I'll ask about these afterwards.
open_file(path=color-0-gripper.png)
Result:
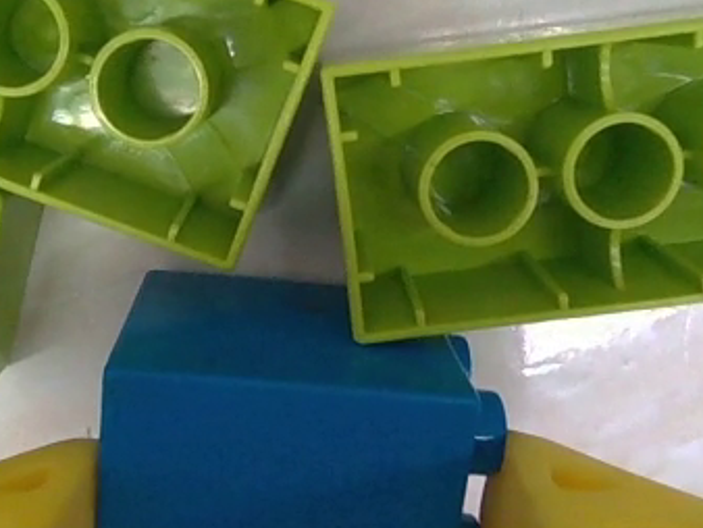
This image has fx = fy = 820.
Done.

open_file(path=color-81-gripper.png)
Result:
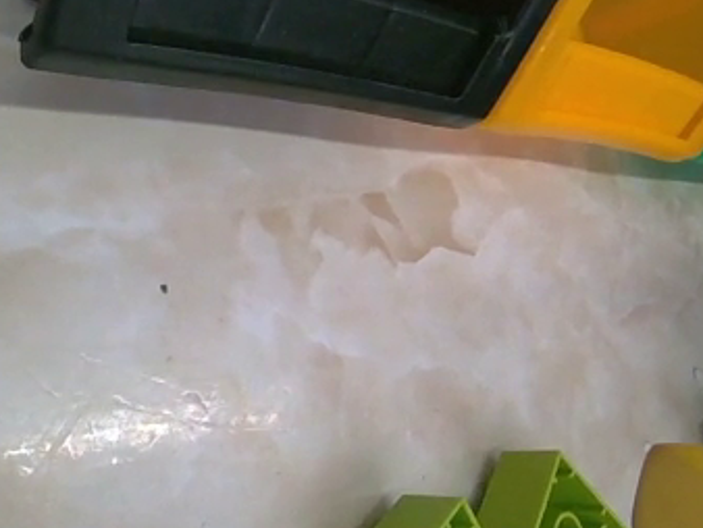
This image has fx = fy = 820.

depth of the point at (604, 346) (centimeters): 28.9
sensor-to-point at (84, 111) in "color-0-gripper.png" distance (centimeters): 10.1
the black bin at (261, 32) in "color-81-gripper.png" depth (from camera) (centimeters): 15.9
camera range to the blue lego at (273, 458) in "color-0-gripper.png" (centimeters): 8.6
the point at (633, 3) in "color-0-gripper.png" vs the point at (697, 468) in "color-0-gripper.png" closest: point at (633, 3) in "color-0-gripper.png"
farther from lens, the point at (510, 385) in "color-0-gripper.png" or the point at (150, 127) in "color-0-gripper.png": point at (510, 385) in "color-0-gripper.png"
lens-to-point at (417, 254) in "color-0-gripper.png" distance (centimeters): 11.2
